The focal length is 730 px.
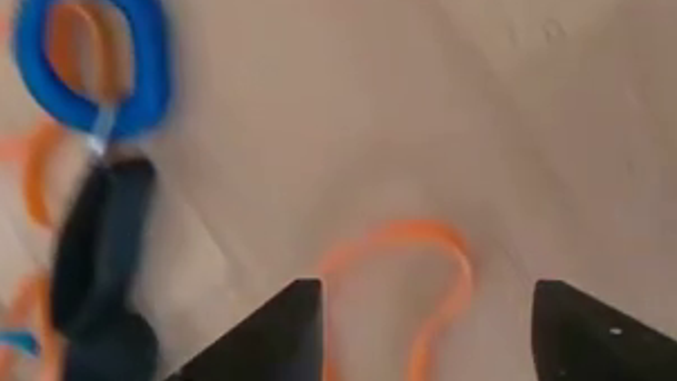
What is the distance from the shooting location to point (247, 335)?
0.273ft

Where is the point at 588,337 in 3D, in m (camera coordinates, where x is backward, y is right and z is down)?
(-0.085, 0.030, 0.017)

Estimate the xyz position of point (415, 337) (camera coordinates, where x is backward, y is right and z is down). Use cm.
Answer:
(-19.1, 2.0, 3.9)

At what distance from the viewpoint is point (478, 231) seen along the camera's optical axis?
0.584 ft

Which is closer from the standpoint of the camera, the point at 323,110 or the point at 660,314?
the point at 660,314

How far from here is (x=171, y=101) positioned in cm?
21.4

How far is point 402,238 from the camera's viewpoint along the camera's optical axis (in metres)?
0.188

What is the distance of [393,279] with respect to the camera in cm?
19.1

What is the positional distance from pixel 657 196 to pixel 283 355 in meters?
0.112

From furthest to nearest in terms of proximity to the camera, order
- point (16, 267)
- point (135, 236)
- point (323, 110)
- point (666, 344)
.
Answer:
point (16, 267) → point (135, 236) → point (323, 110) → point (666, 344)

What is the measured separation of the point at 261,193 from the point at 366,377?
0.192ft

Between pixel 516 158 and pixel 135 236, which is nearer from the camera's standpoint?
pixel 516 158

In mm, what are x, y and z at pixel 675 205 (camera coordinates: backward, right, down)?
(-156, 74, 3)

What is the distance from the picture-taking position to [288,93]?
19.6cm

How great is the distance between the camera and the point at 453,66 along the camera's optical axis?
17.4 centimetres

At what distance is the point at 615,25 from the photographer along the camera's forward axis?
0.512 ft

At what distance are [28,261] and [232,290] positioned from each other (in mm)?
83

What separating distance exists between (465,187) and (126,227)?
100 mm

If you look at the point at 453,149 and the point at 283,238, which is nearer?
the point at 453,149

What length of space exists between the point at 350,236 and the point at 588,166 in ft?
0.211

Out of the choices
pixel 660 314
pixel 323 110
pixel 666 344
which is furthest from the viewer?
pixel 323 110

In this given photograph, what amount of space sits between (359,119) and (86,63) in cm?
9.1

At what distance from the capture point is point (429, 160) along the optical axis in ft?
0.593
